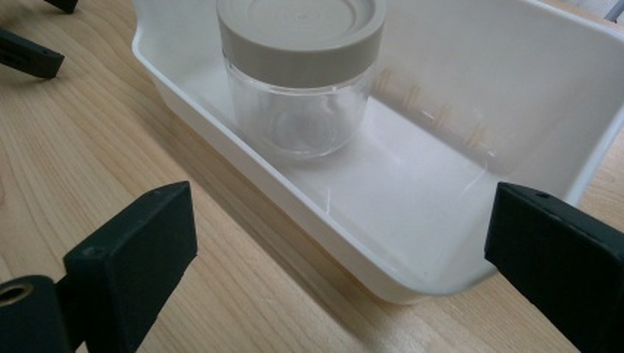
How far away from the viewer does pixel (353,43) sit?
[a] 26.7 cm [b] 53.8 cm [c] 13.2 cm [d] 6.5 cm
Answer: c
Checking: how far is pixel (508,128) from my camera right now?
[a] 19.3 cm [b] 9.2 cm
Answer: a
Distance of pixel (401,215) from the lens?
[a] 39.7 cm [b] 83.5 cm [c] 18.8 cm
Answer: c
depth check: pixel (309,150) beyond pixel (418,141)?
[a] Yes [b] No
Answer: b
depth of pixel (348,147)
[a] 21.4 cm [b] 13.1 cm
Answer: a
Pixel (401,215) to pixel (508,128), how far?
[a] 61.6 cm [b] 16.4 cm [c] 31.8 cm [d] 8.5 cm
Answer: d
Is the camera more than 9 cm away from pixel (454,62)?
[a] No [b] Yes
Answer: b
